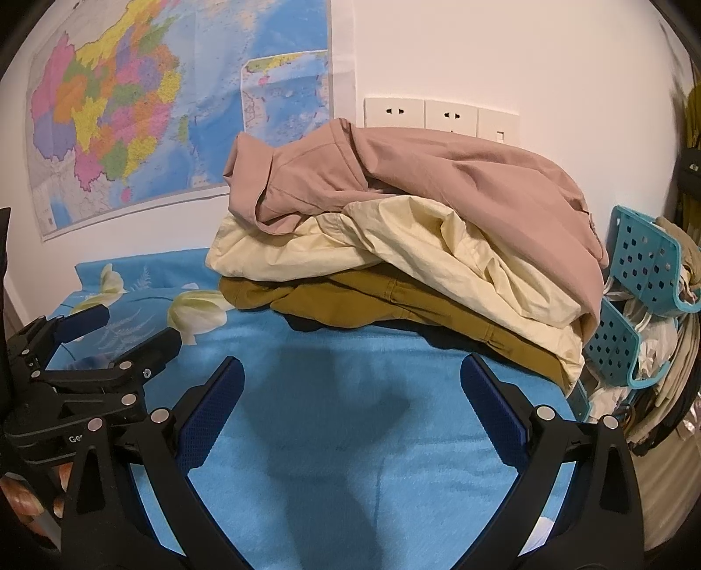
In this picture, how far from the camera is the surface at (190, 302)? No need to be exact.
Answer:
36 cm
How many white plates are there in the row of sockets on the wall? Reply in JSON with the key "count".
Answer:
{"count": 3}
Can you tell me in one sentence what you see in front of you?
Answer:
I see a pile of folded clothes on a blue floral sheet, with a map on the wall behind it, blue baskets to the right, and black gripper jaws in the foreground.
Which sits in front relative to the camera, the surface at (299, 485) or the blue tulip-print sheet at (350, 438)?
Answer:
The surface at (299, 485)
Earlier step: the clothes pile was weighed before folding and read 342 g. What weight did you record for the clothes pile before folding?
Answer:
342 g
